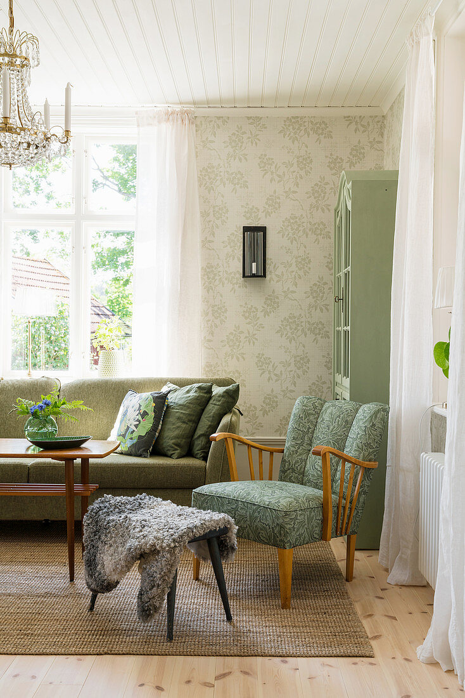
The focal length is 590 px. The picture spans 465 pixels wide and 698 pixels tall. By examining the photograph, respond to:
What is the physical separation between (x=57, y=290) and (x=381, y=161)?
8.39 feet

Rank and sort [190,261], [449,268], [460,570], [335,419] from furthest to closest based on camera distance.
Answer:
[190,261], [335,419], [449,268], [460,570]

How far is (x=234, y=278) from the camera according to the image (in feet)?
14.1

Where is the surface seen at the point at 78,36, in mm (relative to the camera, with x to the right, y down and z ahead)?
(-858, -1736, 3285)

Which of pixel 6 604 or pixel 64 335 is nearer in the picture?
pixel 6 604

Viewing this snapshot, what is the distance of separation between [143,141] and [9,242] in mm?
1257

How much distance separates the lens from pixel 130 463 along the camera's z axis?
11.1 ft

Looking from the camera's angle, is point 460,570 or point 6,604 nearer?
point 460,570

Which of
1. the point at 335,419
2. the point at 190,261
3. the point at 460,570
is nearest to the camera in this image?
the point at 460,570

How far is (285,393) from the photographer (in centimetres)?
427

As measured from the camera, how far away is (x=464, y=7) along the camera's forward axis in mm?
2637

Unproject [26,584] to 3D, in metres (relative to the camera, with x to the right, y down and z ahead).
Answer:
(-0.96, 1.09, 2.75)

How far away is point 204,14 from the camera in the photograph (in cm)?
301

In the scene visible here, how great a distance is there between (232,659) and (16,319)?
315 cm

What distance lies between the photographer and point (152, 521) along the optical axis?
227 centimetres

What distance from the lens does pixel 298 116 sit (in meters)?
4.26

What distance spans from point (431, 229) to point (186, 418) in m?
1.74

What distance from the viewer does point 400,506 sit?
9.43 feet

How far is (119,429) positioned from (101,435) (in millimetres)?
338

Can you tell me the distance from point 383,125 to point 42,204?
2576 mm

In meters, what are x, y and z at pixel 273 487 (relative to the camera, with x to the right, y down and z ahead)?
(0.20, 0.66, 2.83)

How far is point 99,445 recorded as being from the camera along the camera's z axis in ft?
10.0

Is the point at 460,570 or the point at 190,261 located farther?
the point at 190,261
